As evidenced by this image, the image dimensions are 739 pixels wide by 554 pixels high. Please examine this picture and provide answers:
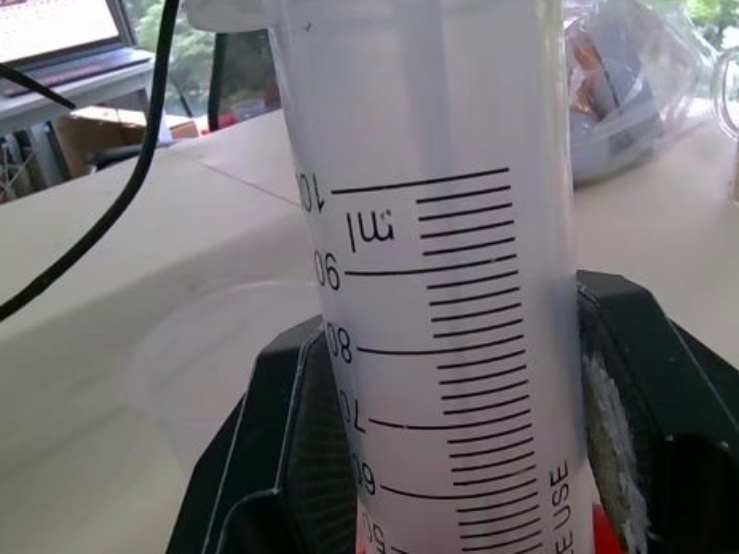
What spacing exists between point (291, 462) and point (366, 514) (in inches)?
1.10

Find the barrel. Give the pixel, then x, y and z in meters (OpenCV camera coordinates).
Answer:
[446, 318], at (0.009, 0.005, 0.072)

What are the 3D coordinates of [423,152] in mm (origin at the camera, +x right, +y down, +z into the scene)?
(6, -14, 70)

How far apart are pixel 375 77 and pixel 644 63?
48.2 cm

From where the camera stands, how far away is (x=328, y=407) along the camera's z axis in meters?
0.079

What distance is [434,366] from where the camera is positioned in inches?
2.91

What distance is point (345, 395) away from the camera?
0.082 m

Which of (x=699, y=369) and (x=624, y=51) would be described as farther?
(x=624, y=51)

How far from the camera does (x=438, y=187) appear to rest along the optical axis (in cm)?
7.0

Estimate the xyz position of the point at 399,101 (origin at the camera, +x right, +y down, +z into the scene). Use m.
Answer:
(0.003, -0.019, 0.070)

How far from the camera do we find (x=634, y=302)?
0.074 meters

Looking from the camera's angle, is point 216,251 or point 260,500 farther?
point 216,251

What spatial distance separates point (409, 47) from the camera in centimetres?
6.9

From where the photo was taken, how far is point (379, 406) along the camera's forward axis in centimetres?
7.8

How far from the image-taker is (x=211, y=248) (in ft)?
1.605

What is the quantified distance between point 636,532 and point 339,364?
0.039 m
